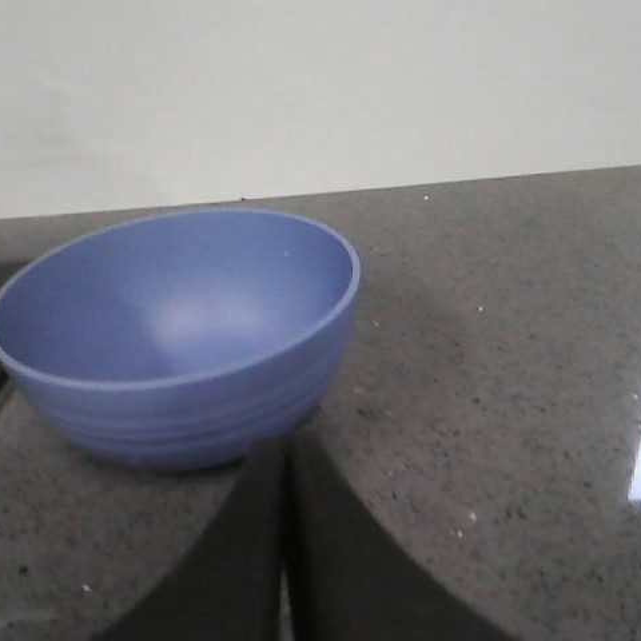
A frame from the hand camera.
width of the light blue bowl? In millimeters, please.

About 120 mm.

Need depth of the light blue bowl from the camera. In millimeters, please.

About 323 mm.

